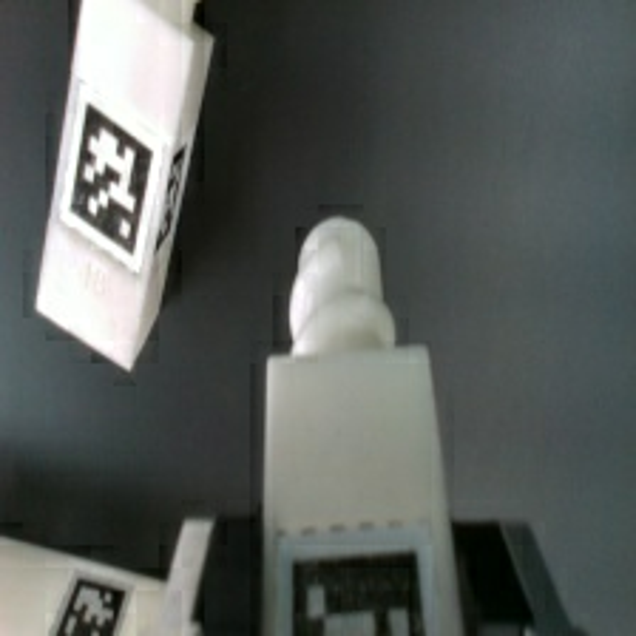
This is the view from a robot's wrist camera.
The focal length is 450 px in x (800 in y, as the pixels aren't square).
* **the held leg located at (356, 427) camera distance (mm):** 74
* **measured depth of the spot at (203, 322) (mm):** 174
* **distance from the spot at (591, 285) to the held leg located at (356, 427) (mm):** 146
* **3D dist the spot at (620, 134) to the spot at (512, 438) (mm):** 77
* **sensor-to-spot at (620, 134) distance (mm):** 167
